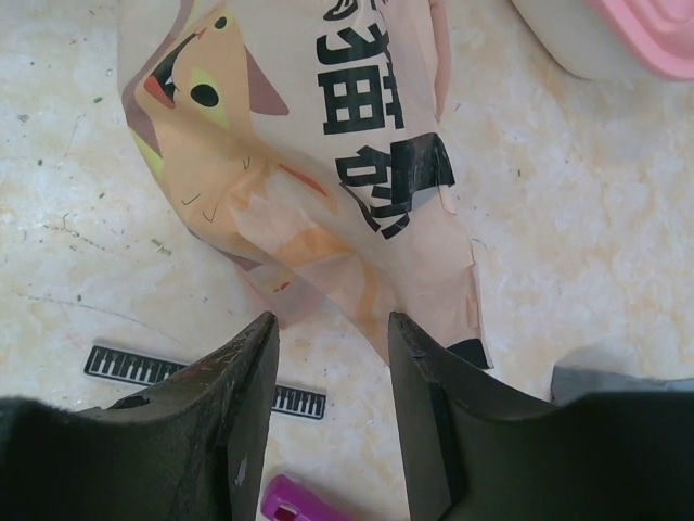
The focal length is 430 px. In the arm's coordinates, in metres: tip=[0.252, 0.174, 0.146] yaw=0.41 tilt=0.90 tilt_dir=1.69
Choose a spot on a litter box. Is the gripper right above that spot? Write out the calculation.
Litter box: at (651, 38)
Spot straight below the gripper: (267, 290)
Error right in the picture: about 0.219 m
Error up in the picture: about 0.159 m
Picture right, in the arm's axes = (cos(yaw), sin(yaw)) = (cos(0.41), sin(0.41)) = (0.917, 0.399)
Picture up, in the arm's axes = (-sin(yaw), cos(yaw)) = (-0.399, 0.917)
Move = error right * picture right + error up * picture up = 0.219 * (0.917, 0.399) + 0.159 * (-0.399, 0.917) = (0.137, 0.233) m
Goal = tip + move = (0.252, 0.174) + (0.137, 0.233) = (0.389, 0.407) m
Length of the move = sqrt(0.137^2 + 0.233^2) = 0.270 m
Lined up (within 0.02 m)? 0.270 >= 0.02, so no
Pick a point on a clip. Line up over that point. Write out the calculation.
Clip: at (137, 367)
Spot straight below the gripper: (267, 290)
Error right in the picture: about -0.077 m
Error up in the picture: about -0.042 m
Picture right, in the arm's axes = (cos(yaw), sin(yaw)) = (cos(0.41), sin(0.41)) = (0.917, 0.399)
Picture up, in the arm's axes = (-sin(yaw), cos(yaw)) = (-0.399, 0.917)
Move = error right * picture right + error up * picture up = -0.077 * (0.917, 0.399) + (-0.042) * (-0.399, 0.917) = (-0.054, -0.069) m
Goal = tip + move = (0.252, 0.174) + (-0.054, -0.069) = (0.198, 0.105) m
Length of the move = sqrt((-0.054)^2 + (-0.069)^2) = 0.088 m
Lined up before moving (within 0.02 m)? 0.088 >= 0.02, so no
